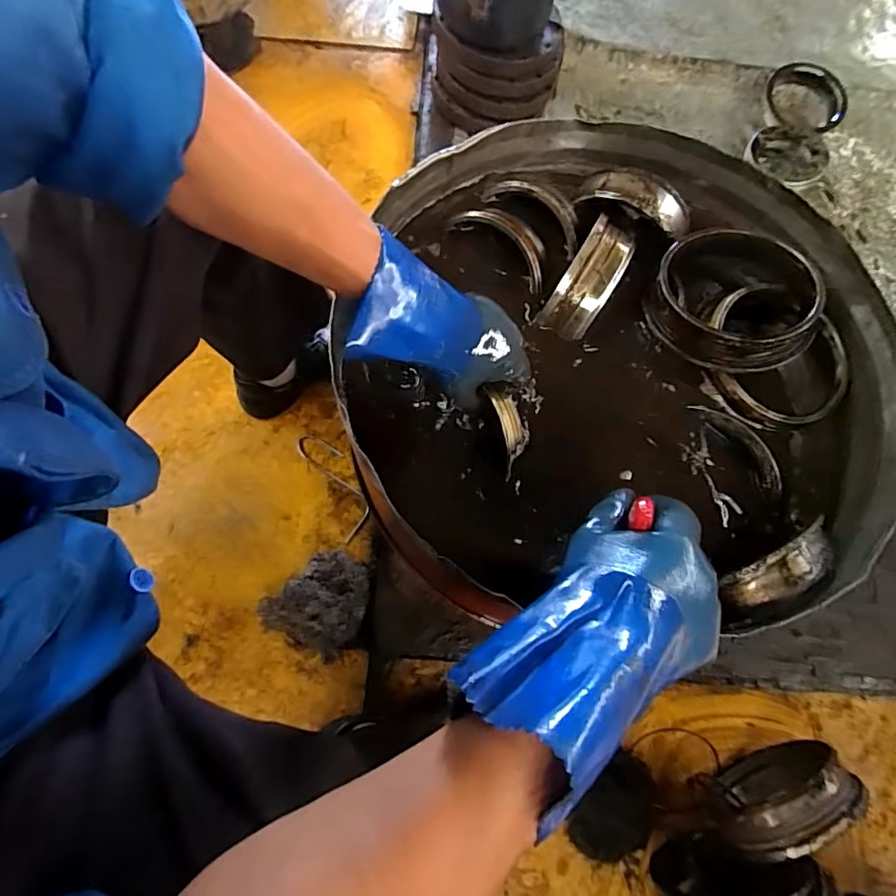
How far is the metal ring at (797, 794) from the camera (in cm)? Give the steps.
Opposite edges: (707, 801), (867, 801)
Real size ≈ 21.2 cm
Size in pixels = 867 − 707 = 160 px
Focal length ≈ 520 px
Distance = focal length × real size ÷ size in pixels = 520 × 21.2 ÷ 160 = 68.9 cm
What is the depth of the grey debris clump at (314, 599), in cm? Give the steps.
Opposite edges: (284, 637), (368, 566)
Real size ≈ 16.7 cm
Size in pixels = √((368 − 284)² + (637 − 566)²) = 110 px
Distance = focal length × real size ÷ size in pixels = 520 × 16.7 ÷ 110 = 78.9 cm
